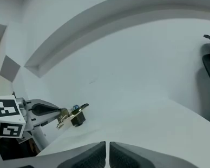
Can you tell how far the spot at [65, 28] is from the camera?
22.3 in

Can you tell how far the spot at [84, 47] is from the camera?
25.9 in

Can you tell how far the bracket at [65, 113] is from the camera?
10.3 in

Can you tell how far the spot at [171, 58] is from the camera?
19.3 in

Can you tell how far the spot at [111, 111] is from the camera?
24.5 in

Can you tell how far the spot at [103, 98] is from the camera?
24.9 in

